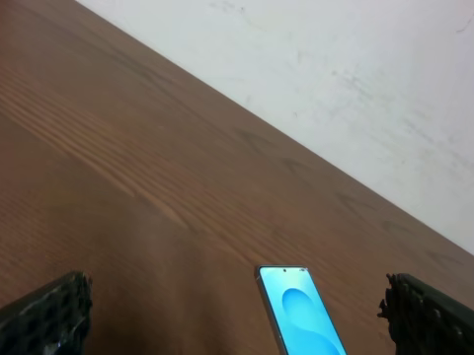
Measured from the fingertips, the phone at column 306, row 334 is 23.2 centimeters away.
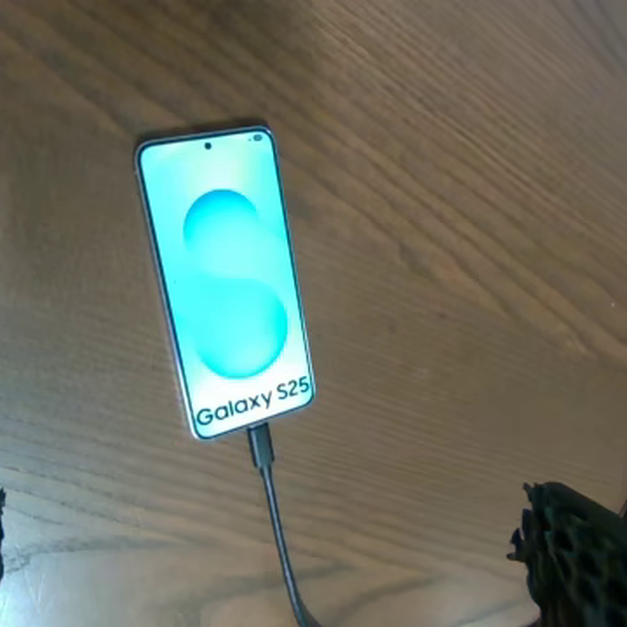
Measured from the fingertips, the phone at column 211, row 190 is 19.6 centimeters away.
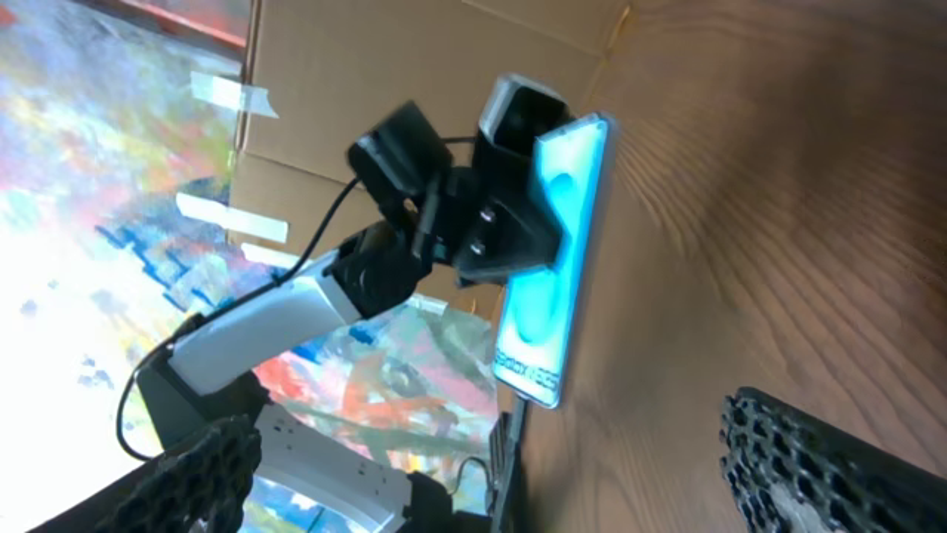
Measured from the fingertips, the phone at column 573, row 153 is 18.1 centimeters away.
